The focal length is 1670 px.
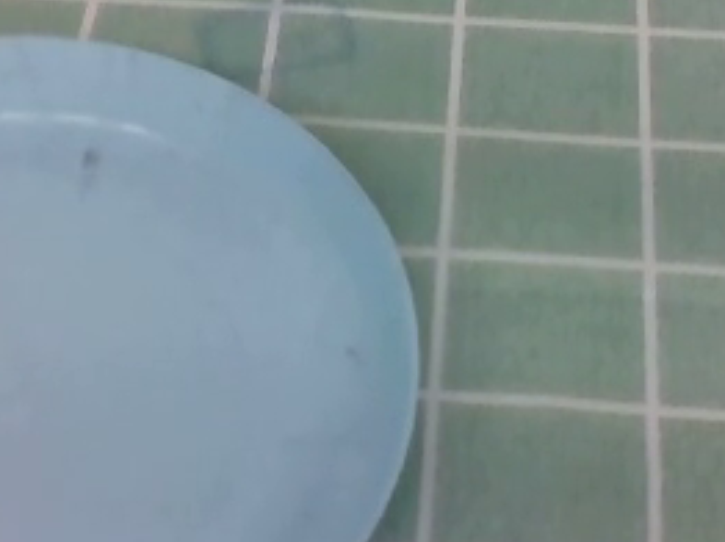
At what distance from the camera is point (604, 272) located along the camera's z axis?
398 millimetres

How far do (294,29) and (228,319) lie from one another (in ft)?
0.324

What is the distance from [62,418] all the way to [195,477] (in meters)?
0.034

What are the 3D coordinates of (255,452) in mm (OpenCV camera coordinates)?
(-23, 40, 365)

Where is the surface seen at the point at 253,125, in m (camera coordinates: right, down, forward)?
(-0.027, -0.035, 0.407)

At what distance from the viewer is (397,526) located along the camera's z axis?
353 millimetres

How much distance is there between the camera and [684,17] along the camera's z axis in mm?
453

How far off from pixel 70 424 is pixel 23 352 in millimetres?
23

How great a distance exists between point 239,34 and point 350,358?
0.113m

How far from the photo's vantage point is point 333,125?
1.400ft

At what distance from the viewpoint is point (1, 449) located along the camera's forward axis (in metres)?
0.365

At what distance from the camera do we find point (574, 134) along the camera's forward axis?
1.398 feet

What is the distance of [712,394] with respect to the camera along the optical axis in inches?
14.82

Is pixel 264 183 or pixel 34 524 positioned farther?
pixel 264 183

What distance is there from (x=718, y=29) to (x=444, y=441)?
0.505 ft

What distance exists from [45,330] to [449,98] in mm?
122

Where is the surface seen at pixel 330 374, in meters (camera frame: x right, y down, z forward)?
(-0.007, 0.023, 0.376)

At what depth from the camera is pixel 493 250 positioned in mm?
402

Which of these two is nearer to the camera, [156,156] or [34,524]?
[34,524]

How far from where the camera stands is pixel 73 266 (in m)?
0.396

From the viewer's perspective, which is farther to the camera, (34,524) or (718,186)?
(718,186)
